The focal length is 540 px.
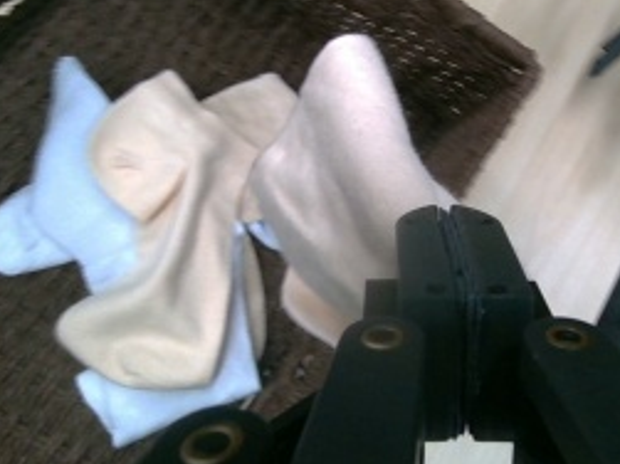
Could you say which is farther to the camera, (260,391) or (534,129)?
(534,129)

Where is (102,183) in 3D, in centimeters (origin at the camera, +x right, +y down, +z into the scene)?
(-10.7, -2.6, 30.0)

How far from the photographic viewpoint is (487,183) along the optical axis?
1.209 feet

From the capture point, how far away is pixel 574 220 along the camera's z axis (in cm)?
37.5

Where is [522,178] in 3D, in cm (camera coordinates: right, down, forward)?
(15.5, -3.9, 37.3)

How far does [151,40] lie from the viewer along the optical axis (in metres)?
0.34

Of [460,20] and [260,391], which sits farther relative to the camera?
[260,391]

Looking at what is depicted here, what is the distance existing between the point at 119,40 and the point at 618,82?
14.29 inches

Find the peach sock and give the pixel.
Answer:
(344, 169)

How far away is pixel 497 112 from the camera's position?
0.25m

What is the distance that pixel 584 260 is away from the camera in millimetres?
373

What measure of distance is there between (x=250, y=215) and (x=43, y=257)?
111mm

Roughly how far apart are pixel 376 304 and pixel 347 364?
25 mm

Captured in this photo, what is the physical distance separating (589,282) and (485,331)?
34.5 centimetres

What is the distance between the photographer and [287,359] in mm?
303

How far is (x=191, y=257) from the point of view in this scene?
296 mm

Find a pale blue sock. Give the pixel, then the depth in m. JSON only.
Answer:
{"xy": [55, 198], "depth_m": 0.302}

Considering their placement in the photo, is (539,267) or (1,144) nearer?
(1,144)

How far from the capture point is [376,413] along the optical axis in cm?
5.8
